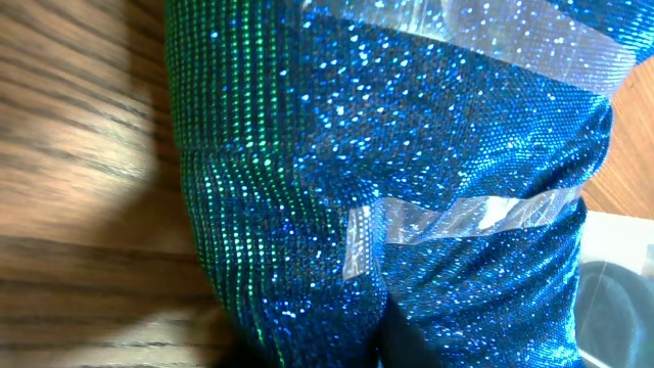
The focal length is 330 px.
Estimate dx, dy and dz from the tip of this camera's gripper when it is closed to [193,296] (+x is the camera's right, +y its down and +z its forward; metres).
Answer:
(-0.038, -0.001, 0.000)

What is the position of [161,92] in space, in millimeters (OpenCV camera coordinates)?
(-41, -23, 81)

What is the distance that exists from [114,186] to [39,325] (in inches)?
1.42

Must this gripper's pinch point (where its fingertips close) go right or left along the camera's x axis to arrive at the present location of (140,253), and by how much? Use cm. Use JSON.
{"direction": "left", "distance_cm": 4.8}

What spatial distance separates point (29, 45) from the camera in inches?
2.54

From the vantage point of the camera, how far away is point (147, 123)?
8.0 centimetres

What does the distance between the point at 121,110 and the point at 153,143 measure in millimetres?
10

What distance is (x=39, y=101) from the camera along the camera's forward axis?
67mm

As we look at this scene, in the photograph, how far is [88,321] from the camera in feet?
0.268

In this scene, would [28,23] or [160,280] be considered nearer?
[28,23]

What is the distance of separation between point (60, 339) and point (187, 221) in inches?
1.55

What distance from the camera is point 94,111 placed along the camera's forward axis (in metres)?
0.074

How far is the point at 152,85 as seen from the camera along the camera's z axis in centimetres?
7.9

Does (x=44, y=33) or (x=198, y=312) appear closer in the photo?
(x=44, y=33)

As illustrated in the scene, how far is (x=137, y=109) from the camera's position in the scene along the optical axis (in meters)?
0.078

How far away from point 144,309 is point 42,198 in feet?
0.121

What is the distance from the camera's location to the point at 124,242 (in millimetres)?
83

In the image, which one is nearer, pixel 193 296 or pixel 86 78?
pixel 86 78

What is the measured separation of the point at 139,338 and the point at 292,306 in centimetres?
4.6

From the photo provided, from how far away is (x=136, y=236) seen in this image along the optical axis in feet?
0.275

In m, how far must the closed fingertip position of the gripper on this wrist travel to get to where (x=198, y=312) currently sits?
0.037

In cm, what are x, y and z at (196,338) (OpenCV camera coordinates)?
(-3.9, 4.6, 9.8)

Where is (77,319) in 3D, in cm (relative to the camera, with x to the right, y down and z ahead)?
(-6.1, 3.3, 8.0)
